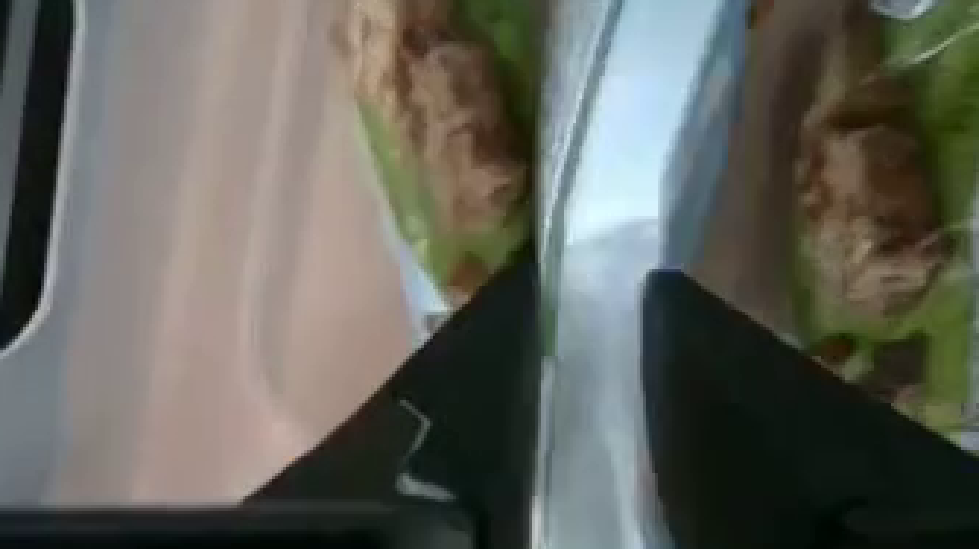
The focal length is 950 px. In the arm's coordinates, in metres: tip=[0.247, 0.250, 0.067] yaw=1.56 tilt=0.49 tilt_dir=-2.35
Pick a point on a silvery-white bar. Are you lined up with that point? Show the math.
Silvery-white bar: at (618, 135)
Where the gripper would land: (589, 307)
Offset right in the picture ≈ 0.003 m
Offset up in the picture ≈ 0.019 m
Picture right, in the arm's axes = (cos(yaw), sin(yaw)) = (cos(1.56), sin(1.56)) = (0.011, 1.000)
Picture up, in the arm's axes = (-sin(yaw), cos(yaw)) = (-1.000, 0.011)
Move = offset right · picture right + offset up · picture up = 0.003 · (0.011, 1.000) + 0.019 · (-1.000, 0.011) = (-0.019, 0.003) m
Goal = tip + move = (0.247, 0.250) + (-0.019, 0.003) = (0.228, 0.253) m
Length of the move = √((-0.019)² + 0.003²) = 0.019 m
Lined up (within 0.02 m)? 0.019 < 0.02, so yes
